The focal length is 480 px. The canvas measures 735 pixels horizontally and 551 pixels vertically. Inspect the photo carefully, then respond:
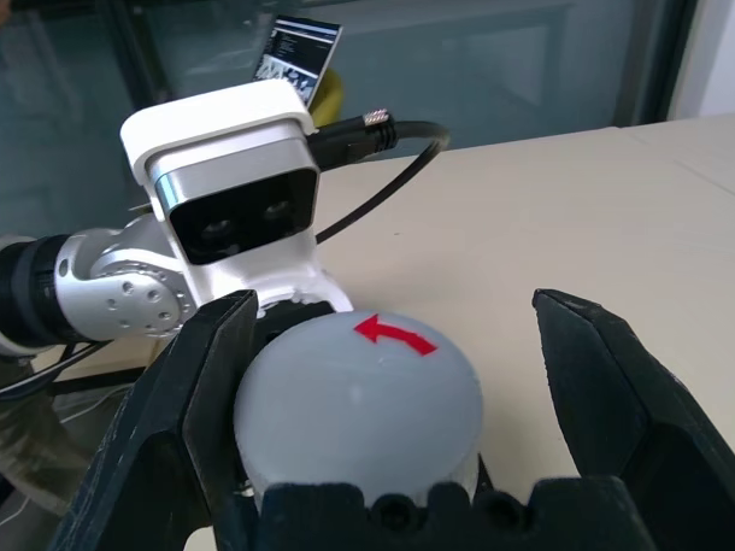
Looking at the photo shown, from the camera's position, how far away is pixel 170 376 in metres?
0.083

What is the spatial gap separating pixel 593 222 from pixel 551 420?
244mm

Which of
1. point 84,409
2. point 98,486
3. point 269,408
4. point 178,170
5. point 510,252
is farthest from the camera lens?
point 84,409

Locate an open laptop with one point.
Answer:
[299, 50]

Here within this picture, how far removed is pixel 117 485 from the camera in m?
0.064

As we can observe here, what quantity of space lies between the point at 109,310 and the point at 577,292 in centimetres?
31.6

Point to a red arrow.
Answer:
(395, 335)

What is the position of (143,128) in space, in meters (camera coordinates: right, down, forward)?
(-0.067, -0.044, 0.140)

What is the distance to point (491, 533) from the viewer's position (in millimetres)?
57

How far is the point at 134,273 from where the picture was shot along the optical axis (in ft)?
0.716

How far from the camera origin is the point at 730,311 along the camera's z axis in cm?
32.7

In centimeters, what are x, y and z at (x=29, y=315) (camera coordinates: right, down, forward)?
(-16.3, 1.9, 22.4)

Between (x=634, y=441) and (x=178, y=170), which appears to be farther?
(x=178, y=170)

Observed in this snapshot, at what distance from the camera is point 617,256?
396 millimetres

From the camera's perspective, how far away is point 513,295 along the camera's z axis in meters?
0.367

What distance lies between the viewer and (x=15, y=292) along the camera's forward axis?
0.727ft

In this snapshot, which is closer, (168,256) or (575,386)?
(575,386)

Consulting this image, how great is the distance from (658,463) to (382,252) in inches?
14.37

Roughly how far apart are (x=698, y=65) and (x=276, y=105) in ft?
4.338
